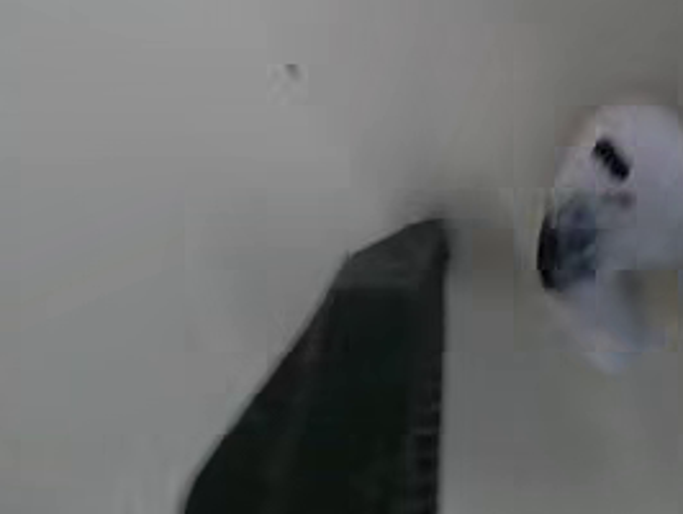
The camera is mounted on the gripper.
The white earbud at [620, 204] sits 0.09 metres from the camera.
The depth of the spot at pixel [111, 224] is 0.11 metres.
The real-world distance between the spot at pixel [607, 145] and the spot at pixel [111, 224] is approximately 0.05 metres.
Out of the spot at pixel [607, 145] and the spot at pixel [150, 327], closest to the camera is the spot at pixel [607, 145].
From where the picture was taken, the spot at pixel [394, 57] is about 0.09 metres away.
